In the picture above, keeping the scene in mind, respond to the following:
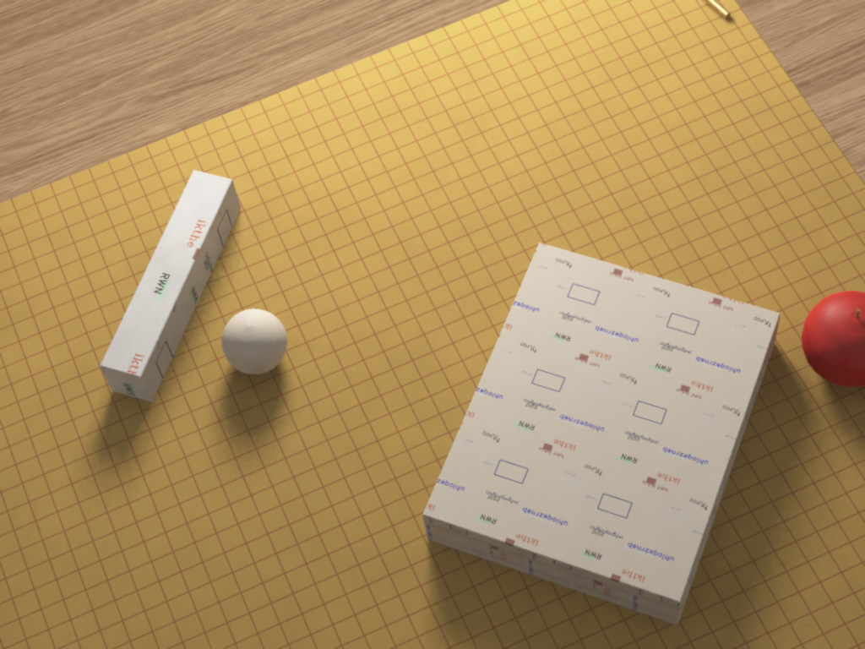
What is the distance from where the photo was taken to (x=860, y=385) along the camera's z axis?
4.563 feet

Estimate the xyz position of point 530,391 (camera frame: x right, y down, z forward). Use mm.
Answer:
(77, 53, 1382)

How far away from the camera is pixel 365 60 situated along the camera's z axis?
162.0 cm

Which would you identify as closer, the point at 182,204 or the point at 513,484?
the point at 513,484

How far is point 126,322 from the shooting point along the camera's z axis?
144.6 centimetres

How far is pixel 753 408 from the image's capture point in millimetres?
1414

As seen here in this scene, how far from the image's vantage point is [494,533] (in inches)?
52.15

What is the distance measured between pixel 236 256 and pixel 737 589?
51.6 cm

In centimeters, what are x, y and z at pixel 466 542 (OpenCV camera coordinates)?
(2.6, 16.9, 135.2)

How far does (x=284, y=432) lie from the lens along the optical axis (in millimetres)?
1436

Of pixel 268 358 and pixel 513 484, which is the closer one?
pixel 513 484

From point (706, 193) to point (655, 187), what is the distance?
0.145 feet

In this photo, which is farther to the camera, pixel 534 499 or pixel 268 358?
pixel 268 358

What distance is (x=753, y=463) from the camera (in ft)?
4.562

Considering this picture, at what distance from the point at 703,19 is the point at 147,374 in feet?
1.997

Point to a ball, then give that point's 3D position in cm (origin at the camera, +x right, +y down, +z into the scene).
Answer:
[254,341], at (-14.5, 1.4, 142.2)

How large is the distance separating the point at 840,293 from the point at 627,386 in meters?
0.187

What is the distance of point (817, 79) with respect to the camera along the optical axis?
240.0cm
